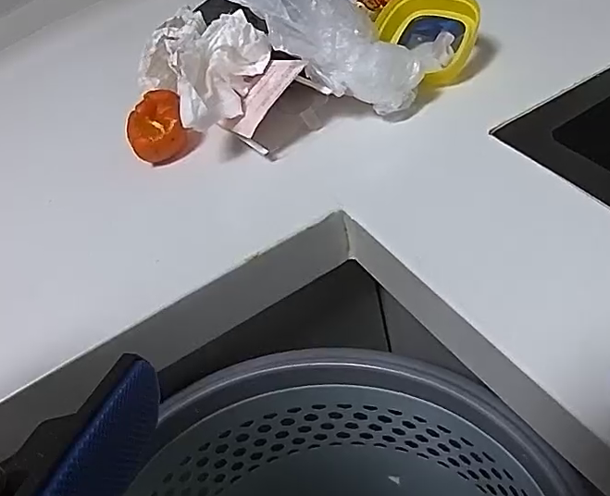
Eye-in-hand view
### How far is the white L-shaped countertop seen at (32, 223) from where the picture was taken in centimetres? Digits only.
33

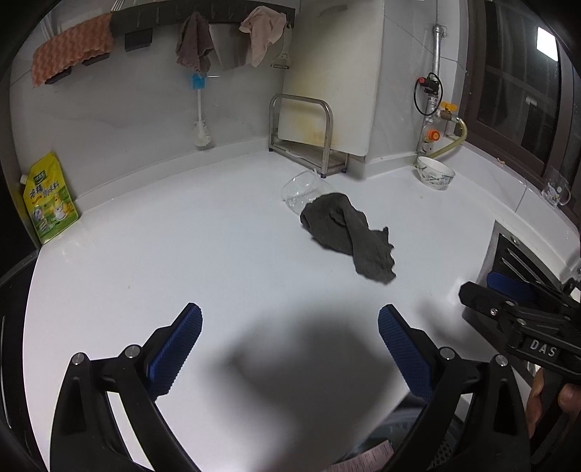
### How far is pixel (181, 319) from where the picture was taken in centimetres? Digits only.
9

